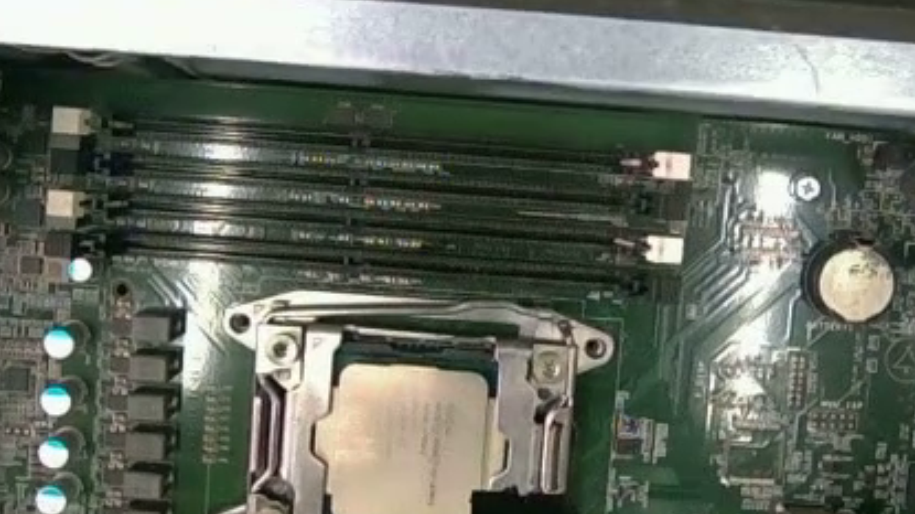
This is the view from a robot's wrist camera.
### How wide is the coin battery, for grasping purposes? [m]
0.024 m.

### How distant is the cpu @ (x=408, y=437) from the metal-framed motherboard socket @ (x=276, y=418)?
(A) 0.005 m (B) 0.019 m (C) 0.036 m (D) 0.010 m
(C) 0.036 m

